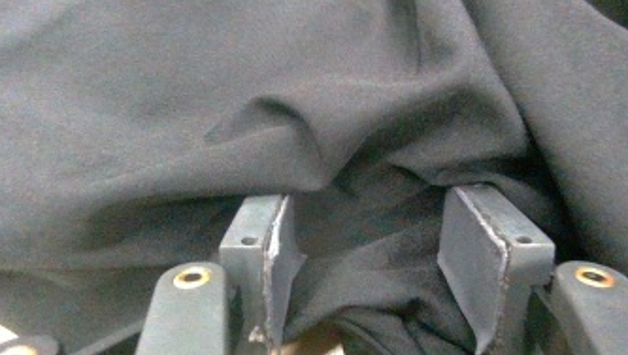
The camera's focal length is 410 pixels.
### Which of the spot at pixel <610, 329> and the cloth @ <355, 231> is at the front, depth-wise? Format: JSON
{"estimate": "spot at pixel <610, 329>"}

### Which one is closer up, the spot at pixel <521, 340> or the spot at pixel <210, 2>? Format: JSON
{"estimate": "spot at pixel <521, 340>"}

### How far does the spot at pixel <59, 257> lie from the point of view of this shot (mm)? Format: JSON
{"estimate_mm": 108}

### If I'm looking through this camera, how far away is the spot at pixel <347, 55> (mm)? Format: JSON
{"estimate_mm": 137}

